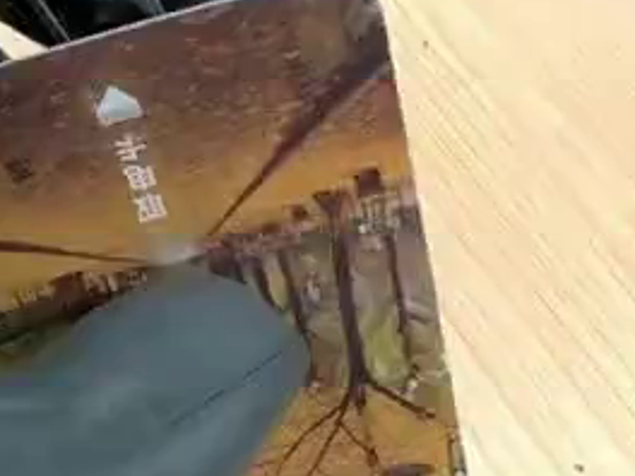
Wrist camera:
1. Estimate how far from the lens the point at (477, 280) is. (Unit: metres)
0.292 m
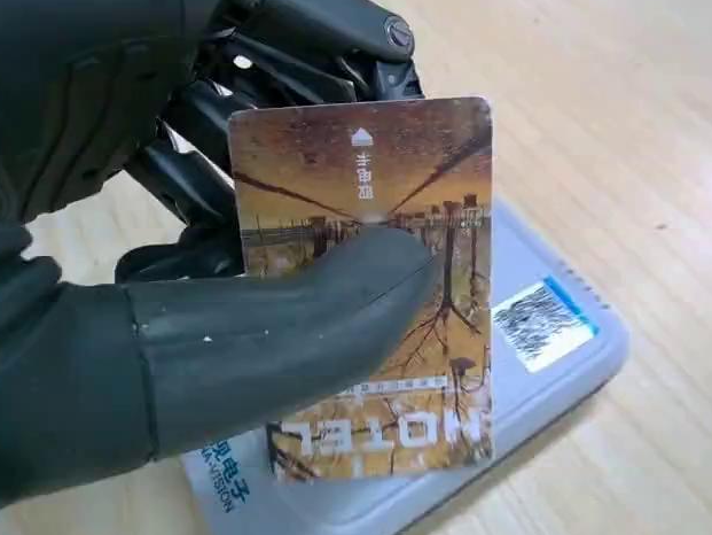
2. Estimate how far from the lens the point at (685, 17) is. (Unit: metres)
0.269 m
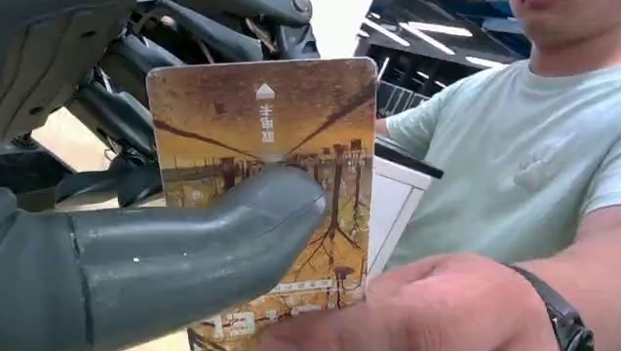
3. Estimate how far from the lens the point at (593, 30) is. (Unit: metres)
0.560 m
